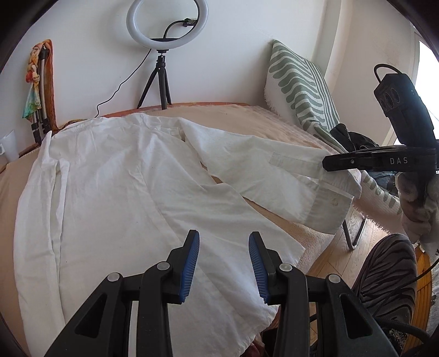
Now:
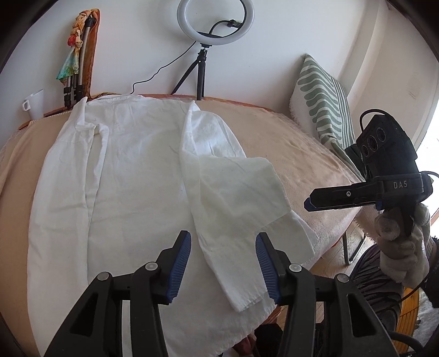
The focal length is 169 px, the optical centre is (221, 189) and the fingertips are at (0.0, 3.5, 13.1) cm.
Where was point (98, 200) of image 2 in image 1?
[63, 244]
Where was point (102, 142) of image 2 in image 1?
[61, 181]
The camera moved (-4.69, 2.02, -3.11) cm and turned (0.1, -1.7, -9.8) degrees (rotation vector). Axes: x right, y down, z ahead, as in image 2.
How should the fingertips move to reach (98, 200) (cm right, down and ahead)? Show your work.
Match in image 1: (63, 244)
Lens distortion: too large to triangulate
Depth ≈ 16.1 cm
Right of the camera ≈ -14.5 cm
Down from the camera ≈ 1.2 cm
From the fingertips = (right, down, depth) − fingertips = (-14.5, 1.2, 16.1) − (0.0, 3.5, 13.1) = (-14.5, -2.3, 3.0) cm
Between the fingers? no
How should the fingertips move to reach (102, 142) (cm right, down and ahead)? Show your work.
Match in image 1: (61, 181)
Lens distortion: too large to triangulate
Depth ≈ 21.7 cm
Right of the camera ≈ -19.4 cm
Down from the camera ≈ -7.6 cm
From the fingertips = (right, down, depth) − fingertips = (-19.4, -7.6, 21.7) − (0.0, 3.5, 13.1) = (-19.4, -11.1, 8.6) cm
Between the fingers? no
